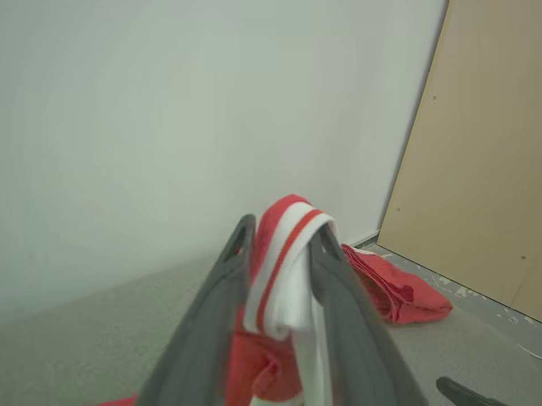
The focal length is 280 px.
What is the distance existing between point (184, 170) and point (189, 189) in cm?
4.1

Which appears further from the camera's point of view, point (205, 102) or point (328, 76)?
point (328, 76)

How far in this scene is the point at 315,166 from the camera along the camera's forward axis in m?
0.831

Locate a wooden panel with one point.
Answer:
(525,168)

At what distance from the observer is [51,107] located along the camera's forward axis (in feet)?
1.223

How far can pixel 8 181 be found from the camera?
1.190ft

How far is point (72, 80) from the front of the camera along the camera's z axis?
380 millimetres

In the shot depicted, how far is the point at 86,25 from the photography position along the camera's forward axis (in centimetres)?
37.1

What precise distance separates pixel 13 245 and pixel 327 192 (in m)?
0.783

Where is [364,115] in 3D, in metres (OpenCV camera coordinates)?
(0.316, -0.298, 0.927)

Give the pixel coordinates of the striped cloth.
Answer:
[282,265]

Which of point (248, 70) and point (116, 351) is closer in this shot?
point (116, 351)

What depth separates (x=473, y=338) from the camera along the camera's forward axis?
37.7 cm

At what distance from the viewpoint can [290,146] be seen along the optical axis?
28.60 inches

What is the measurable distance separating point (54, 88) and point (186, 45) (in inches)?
8.40

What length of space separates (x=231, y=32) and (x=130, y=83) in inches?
8.50

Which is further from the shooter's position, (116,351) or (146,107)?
(146,107)

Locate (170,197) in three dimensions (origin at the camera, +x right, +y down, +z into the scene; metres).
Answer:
(-0.197, -0.010, 0.537)

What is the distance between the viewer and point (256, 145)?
0.645 meters
